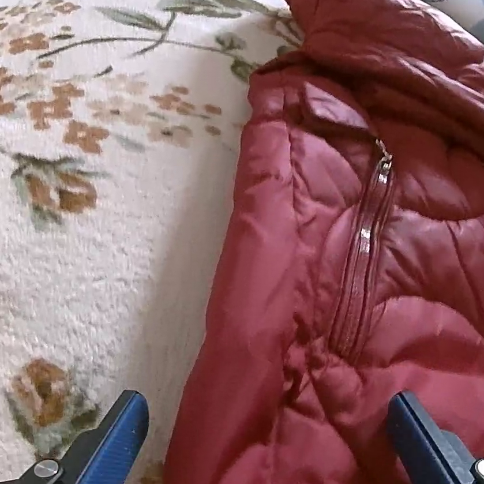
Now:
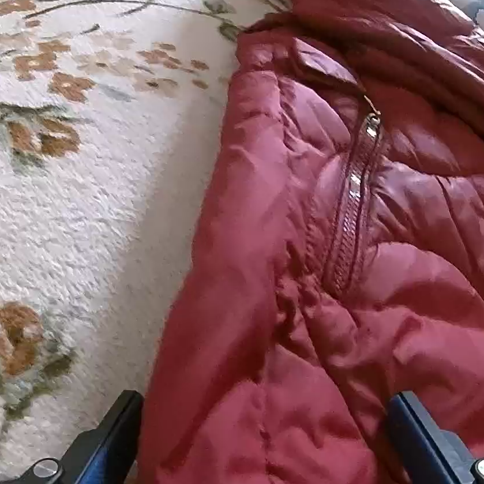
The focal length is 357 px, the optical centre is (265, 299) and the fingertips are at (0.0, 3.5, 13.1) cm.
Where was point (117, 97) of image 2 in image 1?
[132, 148]
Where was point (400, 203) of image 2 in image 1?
[408, 255]
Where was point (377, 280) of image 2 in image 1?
[384, 337]
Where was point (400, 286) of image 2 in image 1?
[406, 342]
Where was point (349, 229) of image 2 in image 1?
[357, 288]
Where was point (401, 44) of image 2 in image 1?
[412, 81]
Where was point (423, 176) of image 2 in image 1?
[433, 223]
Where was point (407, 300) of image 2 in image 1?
[413, 355]
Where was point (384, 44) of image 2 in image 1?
[395, 82]
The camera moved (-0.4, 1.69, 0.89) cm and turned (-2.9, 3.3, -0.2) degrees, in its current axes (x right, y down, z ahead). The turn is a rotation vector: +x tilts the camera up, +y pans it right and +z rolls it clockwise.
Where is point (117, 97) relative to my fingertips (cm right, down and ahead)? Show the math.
Same point in image 1: (132, 148)
Lens distortion: too large to triangulate
Depth by eye: about 16.4 cm
Right of the camera: about -8.3 cm
Down from the camera: about -11.3 cm
From the fingertips = (right, down, depth) - fingertips = (-8.3, -11.3, 16.4) - (0.0, 3.5, 13.1) = (-8.3, -14.8, 3.3) cm
If I closed now, would that point be between the fingertips? no
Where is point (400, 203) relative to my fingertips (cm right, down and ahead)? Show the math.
Same point in image 1: (408, 255)
Lens distortion: too large to triangulate
Depth by eye: about 16.5 cm
Right of the camera: about 6.8 cm
Down from the camera: about -4.8 cm
From the fingertips = (right, down, depth) - fingertips = (6.8, -4.8, 16.5) - (0.0, 3.5, 13.1) = (6.8, -8.3, 3.4) cm
If I closed now, would that point be between the fingertips? no
